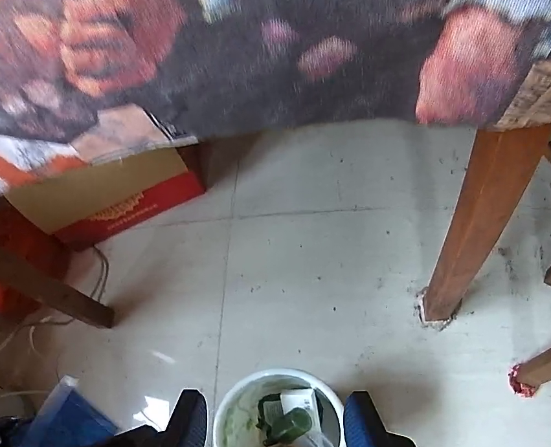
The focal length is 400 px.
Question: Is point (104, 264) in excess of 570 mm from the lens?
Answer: yes

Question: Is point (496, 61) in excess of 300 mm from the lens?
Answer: no

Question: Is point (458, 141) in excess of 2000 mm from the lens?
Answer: no

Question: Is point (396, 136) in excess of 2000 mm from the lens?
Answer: no

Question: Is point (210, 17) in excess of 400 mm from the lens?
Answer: no

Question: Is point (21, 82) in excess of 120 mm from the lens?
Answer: yes

